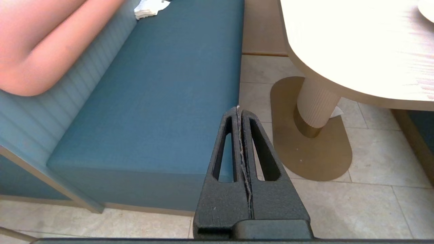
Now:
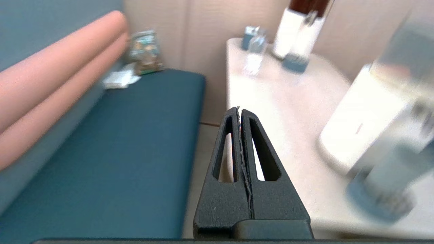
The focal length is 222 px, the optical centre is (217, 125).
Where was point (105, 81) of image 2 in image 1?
[135, 9]
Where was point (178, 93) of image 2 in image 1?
[214, 13]
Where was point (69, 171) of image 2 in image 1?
[114, 98]
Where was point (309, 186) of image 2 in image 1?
[408, 62]
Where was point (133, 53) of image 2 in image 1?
out of view
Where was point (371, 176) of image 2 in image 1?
out of view
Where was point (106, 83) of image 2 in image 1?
[137, 12]
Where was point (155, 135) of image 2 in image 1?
[195, 57]
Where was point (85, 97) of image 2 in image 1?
[117, 27]
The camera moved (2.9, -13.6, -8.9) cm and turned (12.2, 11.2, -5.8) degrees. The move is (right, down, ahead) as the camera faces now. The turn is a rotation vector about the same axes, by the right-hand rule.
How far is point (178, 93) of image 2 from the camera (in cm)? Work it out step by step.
In image 1: (214, 13)
Lens distortion: small
Corrected for the turn = (214, 13) rotated by (-12.2, -11.2, 5.8) degrees = (180, 64)
Parallax in y = 64 - 93 = -29 px
Pixels from centre = 64 - 125 = -61 px
Depth = (focal length * move down - pixels from centre * move ahead) / parallax = (222 * (-13.6) - (-61) * (-8.9)) / (-29) = (-3019.2 - 542.9) / (-29) = -3562.1 / (-29) = 122.8 cm
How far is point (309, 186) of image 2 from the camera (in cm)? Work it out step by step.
In image 1: (408, 62)
Lens distortion: small
Corrected for the turn = (408, 62) rotated by (-12.2, -11.2, 5.8) degrees = (341, 130)
Parallax in y = 130 - 186 = -56 px
Pixels from centre = 130 - 125 = 5 px
Depth = (focal length * move down - pixels from centre * move ahead) / parallax = (222 * (-13.6) - 5 * (-8.9)) / (-56) = (-3019.2 - (-44.5)) / (-56) = -2974.7 / (-56) = 53.1 cm
